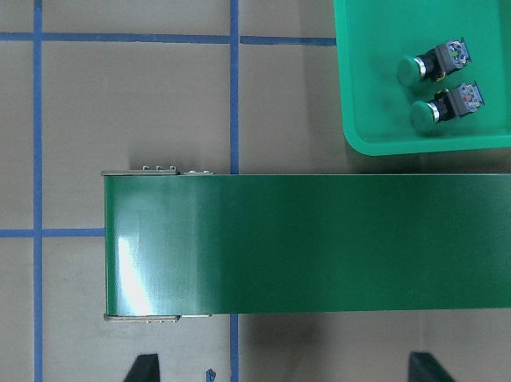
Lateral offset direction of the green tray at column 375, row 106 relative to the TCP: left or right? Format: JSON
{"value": "right"}
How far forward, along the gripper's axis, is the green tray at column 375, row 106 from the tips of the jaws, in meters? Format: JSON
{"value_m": 0.370}
